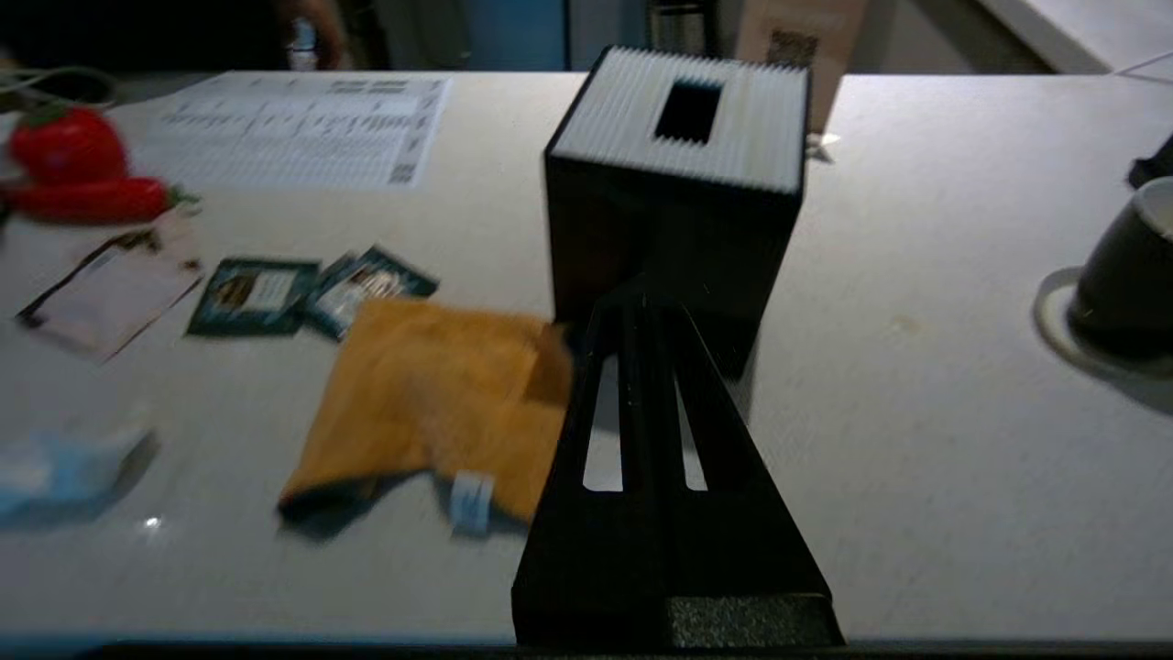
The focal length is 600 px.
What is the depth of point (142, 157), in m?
0.536
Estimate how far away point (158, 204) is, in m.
0.469
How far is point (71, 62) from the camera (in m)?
0.646
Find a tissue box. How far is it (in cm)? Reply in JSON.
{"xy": [649, 170], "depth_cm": 29.3}
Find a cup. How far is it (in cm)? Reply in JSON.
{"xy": [1122, 305], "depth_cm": 38.9}
